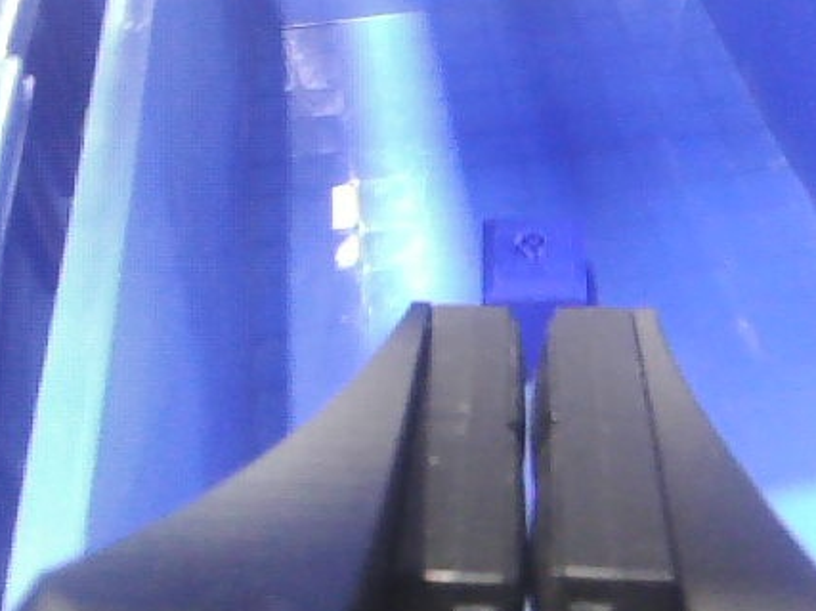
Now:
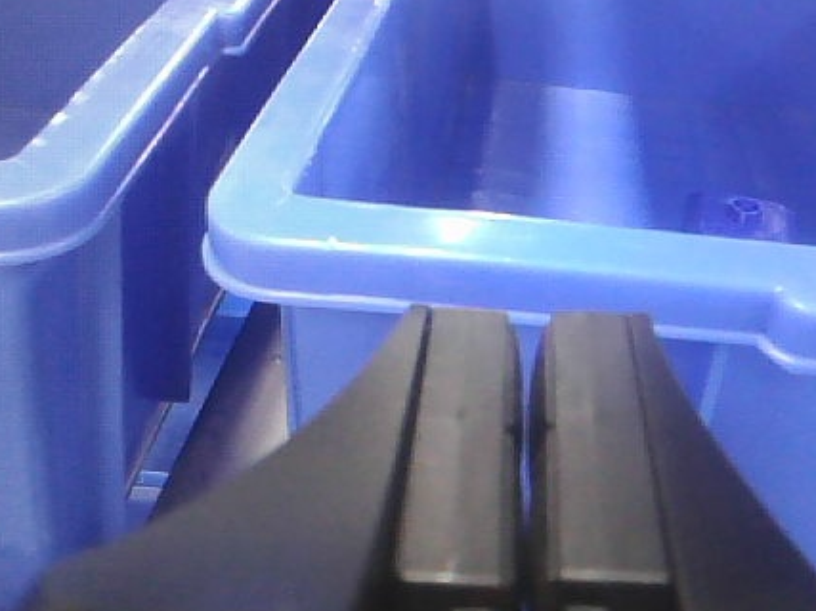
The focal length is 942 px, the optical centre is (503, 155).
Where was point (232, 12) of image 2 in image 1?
out of view
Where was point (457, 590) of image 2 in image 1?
moved
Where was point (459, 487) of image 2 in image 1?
moved
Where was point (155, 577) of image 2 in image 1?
on the gripper
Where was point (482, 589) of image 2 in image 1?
moved
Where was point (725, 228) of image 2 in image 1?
[520, 262]
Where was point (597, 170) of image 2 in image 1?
[404, 128]
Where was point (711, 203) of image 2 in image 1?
[505, 233]
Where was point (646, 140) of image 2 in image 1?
[448, 72]
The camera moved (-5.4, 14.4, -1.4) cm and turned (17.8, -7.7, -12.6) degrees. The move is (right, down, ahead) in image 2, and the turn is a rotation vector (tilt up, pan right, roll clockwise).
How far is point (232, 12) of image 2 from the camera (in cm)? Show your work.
Same point in image 1: out of view, so can't triangulate
Estimated depth ≈ 30.0 cm
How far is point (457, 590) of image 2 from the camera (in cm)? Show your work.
Same point in image 1: it moved, so can't triangulate
Estimated depth ≈ 7.4 cm
